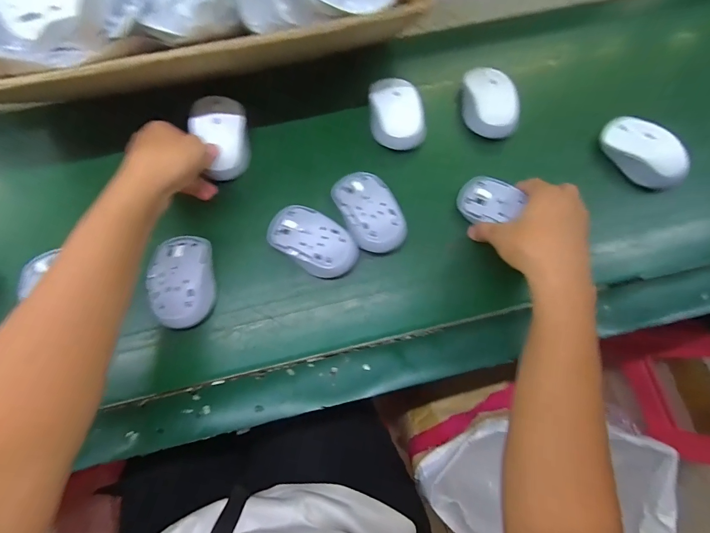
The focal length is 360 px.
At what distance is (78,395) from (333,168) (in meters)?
0.359

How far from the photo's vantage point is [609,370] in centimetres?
105.0

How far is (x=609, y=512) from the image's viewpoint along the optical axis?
11.19 inches

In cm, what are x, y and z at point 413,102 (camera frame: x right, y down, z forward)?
(7.0, -19.8, 43.4)

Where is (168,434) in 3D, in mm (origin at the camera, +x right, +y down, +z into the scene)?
(-189, 170, 363)

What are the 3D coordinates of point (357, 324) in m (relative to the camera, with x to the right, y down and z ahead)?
(0.002, 0.065, 0.400)

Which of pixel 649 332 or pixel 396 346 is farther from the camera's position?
pixel 649 332

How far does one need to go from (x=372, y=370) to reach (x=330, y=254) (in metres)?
0.132

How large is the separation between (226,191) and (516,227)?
1.110 feet

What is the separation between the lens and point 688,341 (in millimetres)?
856

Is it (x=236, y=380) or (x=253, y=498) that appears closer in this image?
(x=236, y=380)

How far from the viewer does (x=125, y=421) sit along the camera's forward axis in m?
0.366

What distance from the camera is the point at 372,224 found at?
396 mm

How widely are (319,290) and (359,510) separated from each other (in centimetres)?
28.4

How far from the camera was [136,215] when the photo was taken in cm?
31.0

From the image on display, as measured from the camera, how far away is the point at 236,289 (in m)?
0.414

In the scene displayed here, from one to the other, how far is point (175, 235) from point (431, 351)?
318 mm

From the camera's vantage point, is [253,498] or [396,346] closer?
[396,346]

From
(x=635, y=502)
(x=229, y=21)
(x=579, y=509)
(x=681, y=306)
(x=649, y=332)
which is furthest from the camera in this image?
(x=649, y=332)

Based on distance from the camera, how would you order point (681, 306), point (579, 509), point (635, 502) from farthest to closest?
1. point (635, 502)
2. point (681, 306)
3. point (579, 509)

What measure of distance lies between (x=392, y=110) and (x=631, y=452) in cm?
65.0

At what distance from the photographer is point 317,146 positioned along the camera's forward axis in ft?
1.563

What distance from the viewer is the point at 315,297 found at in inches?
16.24
